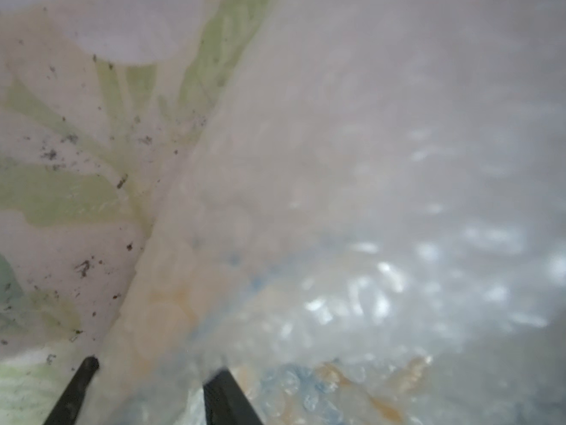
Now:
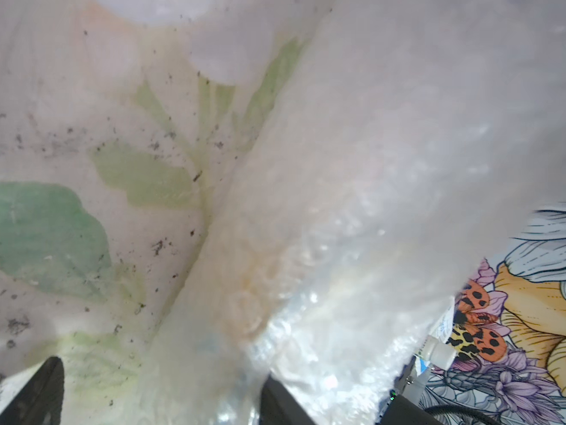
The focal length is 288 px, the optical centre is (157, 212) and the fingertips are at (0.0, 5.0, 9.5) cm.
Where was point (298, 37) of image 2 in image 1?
out of view
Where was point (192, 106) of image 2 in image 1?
[94, 99]
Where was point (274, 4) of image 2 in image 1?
out of view
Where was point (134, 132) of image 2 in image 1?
[15, 143]
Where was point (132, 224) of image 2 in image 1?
[41, 246]
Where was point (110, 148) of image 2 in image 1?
out of view
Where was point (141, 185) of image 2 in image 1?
[42, 202]
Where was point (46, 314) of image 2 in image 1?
out of view
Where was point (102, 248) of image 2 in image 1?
[6, 277]
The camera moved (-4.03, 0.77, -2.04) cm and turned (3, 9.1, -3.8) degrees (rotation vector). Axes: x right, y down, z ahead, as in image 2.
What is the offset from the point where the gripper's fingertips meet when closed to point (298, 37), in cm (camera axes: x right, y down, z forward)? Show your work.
Same point in image 1: out of view, so can't triangulate
Depth ≈ 11.3 cm
Right of the camera ≈ 5.6 cm
Down from the camera ≈ -6.5 cm
Offset = (right, down, depth) - fingertips = (5.6, -6.5, 11.3) - (0.0, 5.0, 9.5) = (5.6, -11.5, 1.8) cm
Would the fingertips close on that exact spot? no
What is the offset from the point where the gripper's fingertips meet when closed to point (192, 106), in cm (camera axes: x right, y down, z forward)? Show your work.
Same point in image 1: (94, 99)
Lens distortion: small
Without the rotation = (94, 99) rotated by (-3, -9.1, 3.8) degrees = (53, 106)
Shift in x = 53 - 192 = -139 px
Pixels from centre = 53 - 157 = -104 px
Depth = (focal length × move right - pixels from centre × move ahead) / shift = (288 × (-4.03) - (-104) × (-2.04)) / (-139) = (-1160.64 - 212.16) / (-139) = -1372.8 / (-139) = 9.9 cm
Right of the camera ≈ 1.2 cm
Down from the camera ≈ -3.4 cm
Offset = (right, down, depth) - fingertips = (1.2, -3.4, 9.9) - (0.0, 5.0, 9.5) = (1.2, -8.4, 0.4) cm
Would the fingertips close on that exact spot? no
